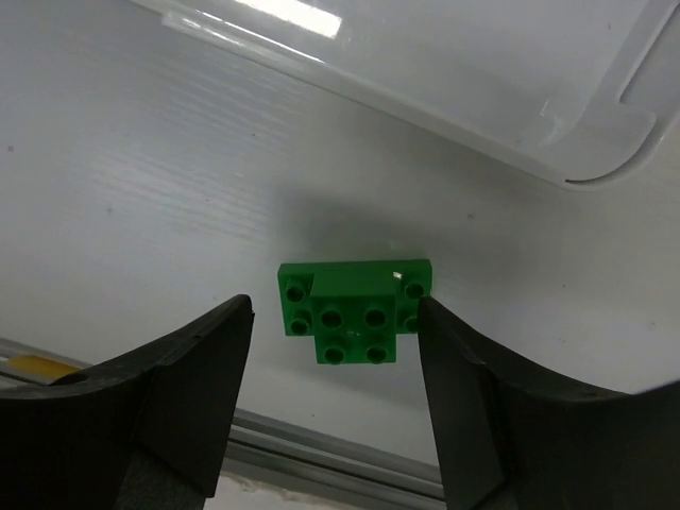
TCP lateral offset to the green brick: right: 0.7 cm
